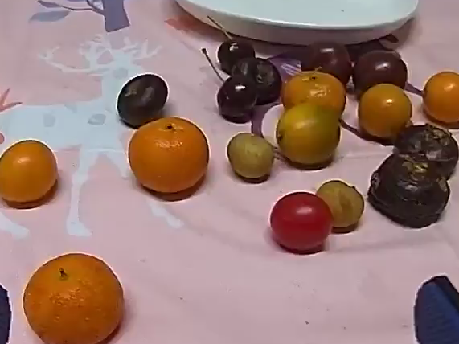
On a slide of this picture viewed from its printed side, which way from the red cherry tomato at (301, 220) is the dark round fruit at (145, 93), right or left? left
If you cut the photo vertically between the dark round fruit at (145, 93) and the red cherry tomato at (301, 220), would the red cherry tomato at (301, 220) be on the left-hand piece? no
